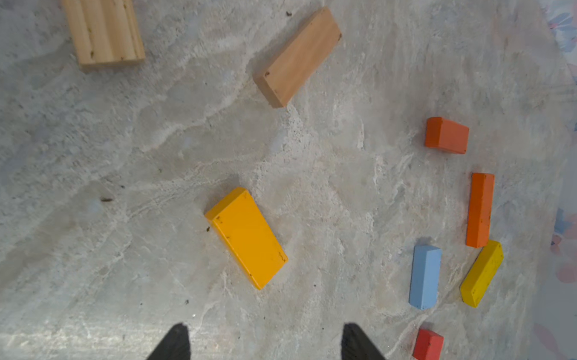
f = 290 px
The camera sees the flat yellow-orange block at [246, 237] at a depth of eighteen centimetres.
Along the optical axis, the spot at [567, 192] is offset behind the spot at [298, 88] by forty-three centimetres.
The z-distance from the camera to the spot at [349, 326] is ten centimetres.
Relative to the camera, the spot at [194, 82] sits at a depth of seventeen centimetres.
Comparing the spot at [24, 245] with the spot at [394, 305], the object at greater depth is the spot at [394, 305].
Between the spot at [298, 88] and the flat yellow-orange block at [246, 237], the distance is ten centimetres.
